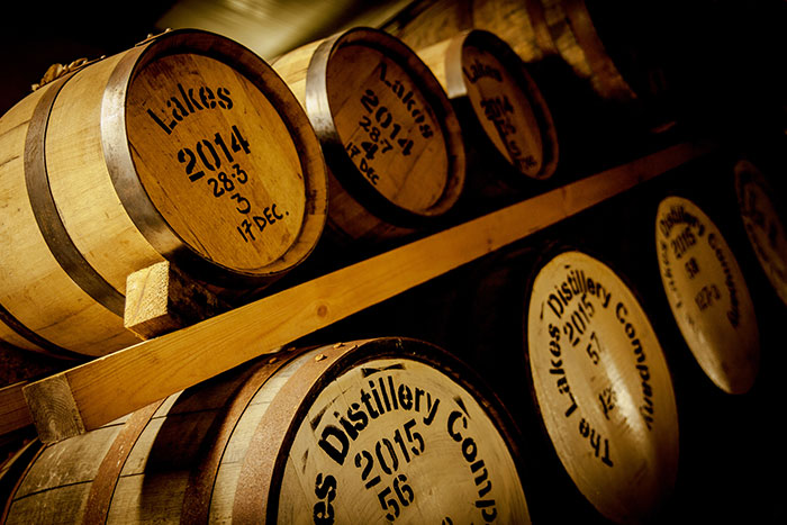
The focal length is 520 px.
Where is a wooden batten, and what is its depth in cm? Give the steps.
Pixel: (316, 301)
Edges: (35, 419), (704, 150)
Size in pixels = sqrt((704 - 35)**2 + (419 - 150)**2) = 721 px
Real size ~ 180.0 cm
Depth = focal length * real size / size in pixels = 520 * 180.0 / 721 = 129.8 cm
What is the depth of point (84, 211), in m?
1.08
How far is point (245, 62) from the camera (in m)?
1.32
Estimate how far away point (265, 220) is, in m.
1.29
